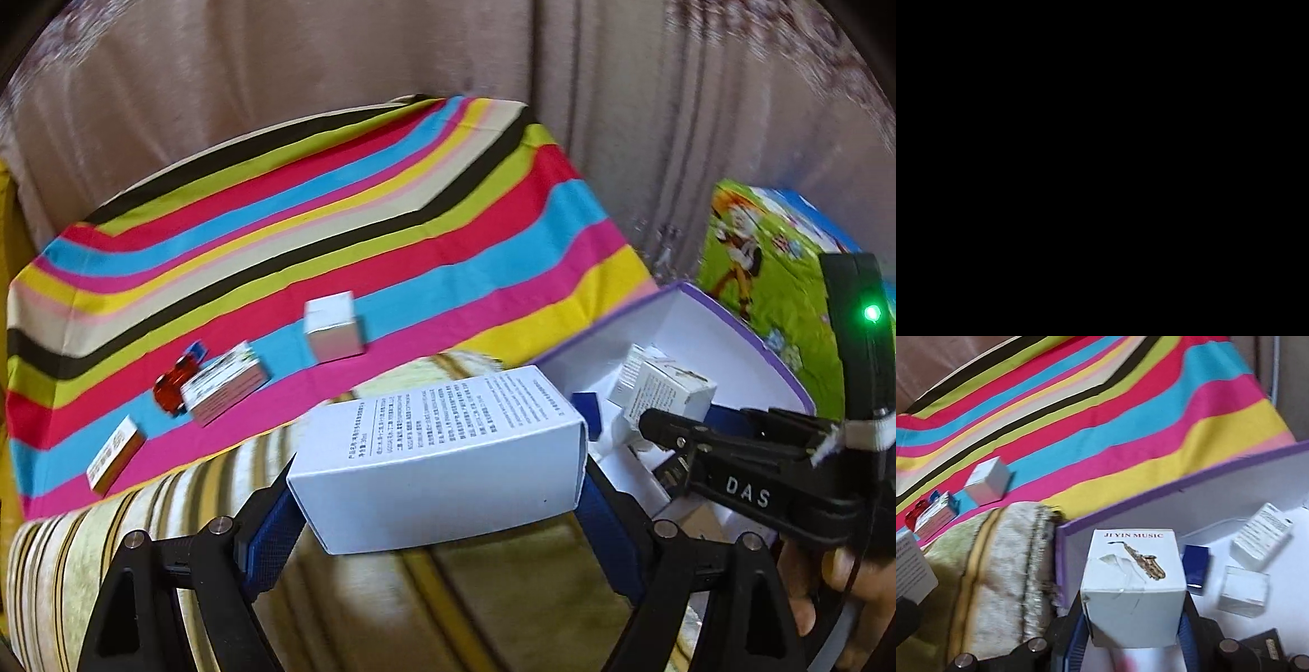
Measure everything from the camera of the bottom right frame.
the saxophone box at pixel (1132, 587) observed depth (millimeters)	93
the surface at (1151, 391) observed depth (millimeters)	309
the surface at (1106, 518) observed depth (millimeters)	214
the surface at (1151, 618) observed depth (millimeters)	95
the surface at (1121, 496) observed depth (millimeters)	224
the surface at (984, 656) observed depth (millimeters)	104
